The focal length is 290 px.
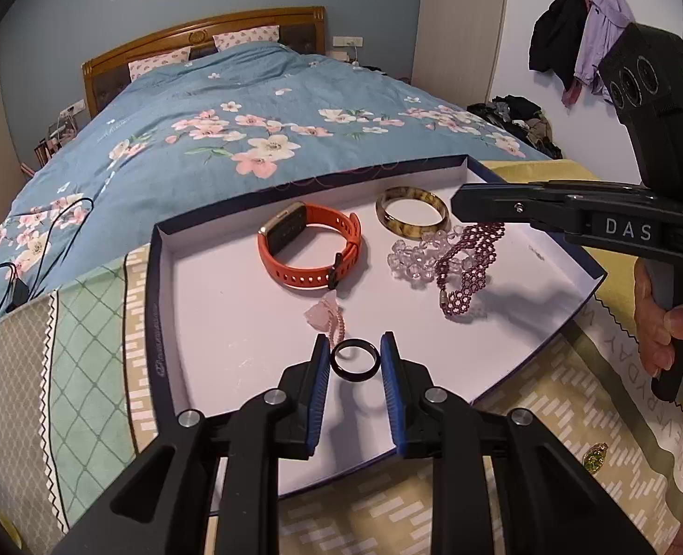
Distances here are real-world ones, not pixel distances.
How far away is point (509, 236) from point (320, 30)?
2165mm

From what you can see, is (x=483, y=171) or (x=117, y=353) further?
(x=483, y=171)

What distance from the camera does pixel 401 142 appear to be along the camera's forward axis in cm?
52.9

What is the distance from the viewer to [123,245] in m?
0.29

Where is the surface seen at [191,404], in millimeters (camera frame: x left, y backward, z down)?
(80, -126, 67)

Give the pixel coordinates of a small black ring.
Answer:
(354, 361)

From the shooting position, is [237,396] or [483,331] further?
[483,331]

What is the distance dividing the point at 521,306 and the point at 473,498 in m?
0.17

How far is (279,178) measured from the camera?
39.0 centimetres

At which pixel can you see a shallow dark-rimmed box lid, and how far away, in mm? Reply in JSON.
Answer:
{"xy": [162, 341], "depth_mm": 128}

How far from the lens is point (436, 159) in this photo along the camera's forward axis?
0.819 feet

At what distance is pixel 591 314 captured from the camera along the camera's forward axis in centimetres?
16.6

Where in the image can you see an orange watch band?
(311, 253)

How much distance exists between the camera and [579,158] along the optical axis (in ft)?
3.49

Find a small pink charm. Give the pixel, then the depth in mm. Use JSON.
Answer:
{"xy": [325, 317], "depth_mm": 159}

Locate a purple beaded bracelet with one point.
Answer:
(467, 267)

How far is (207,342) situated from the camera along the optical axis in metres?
0.15

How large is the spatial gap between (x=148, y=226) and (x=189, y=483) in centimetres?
36.8

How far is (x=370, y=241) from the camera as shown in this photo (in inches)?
8.19

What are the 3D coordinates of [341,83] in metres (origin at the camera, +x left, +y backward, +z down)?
(0.006, -0.947, -0.764)

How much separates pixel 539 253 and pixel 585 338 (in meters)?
0.09

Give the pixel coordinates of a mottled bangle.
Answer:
(412, 211)

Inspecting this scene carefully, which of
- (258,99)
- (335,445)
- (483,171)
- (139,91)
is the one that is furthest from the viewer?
(139,91)
